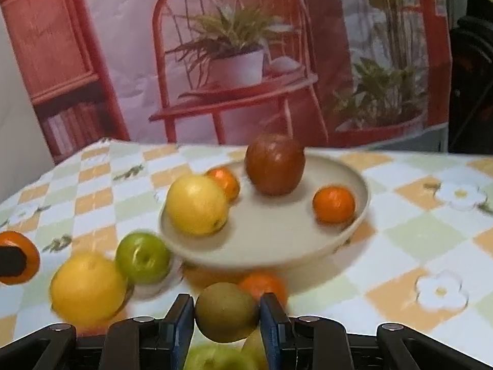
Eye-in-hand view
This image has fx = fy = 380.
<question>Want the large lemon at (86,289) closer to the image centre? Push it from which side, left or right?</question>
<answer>left</answer>
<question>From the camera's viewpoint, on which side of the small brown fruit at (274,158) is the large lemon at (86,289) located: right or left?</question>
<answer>left</answer>
